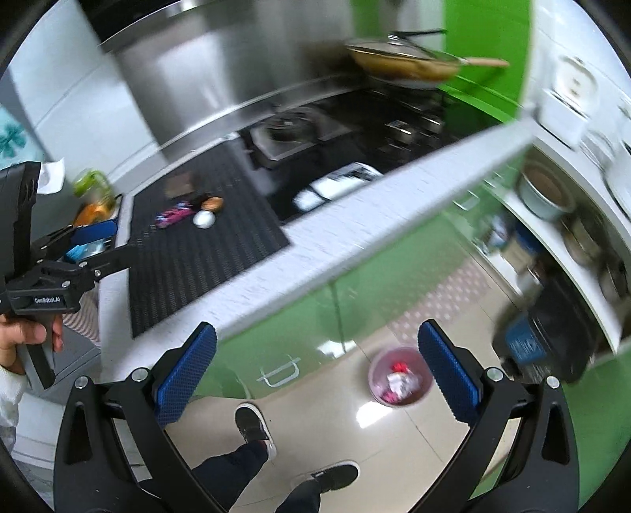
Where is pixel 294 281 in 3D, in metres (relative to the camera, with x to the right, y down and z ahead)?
(-0.028, 0.033, 0.310)

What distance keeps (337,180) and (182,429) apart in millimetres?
1269

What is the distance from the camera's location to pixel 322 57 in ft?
1.820

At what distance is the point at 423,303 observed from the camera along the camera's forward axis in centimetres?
103.7

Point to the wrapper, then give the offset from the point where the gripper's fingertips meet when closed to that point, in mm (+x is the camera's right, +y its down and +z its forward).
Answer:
(174, 215), offset (-268, -112, 269)

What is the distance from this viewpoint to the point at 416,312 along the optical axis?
40.12 inches

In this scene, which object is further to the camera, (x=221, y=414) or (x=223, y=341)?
(x=221, y=414)

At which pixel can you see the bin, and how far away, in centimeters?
[398, 377], 77.5 centimeters

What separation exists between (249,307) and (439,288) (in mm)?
1026

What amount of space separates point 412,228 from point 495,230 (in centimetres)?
85.8

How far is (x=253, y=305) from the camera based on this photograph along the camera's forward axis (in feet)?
0.981

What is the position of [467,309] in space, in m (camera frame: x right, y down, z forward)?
(0.725, 0.254, 0.976)

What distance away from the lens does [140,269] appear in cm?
36.3

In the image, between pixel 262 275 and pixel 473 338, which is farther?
pixel 473 338

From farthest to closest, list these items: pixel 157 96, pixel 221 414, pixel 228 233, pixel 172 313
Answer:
pixel 221 414 → pixel 157 96 → pixel 228 233 → pixel 172 313

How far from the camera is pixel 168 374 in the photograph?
6.6 cm

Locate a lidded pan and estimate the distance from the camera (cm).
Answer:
(406, 63), 40.1 cm

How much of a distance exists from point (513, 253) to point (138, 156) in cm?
152.7

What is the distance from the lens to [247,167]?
465 mm

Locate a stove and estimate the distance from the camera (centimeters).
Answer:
(300, 126), 45.7 centimeters

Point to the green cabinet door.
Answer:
(300, 308)

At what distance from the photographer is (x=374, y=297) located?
57.5 centimetres
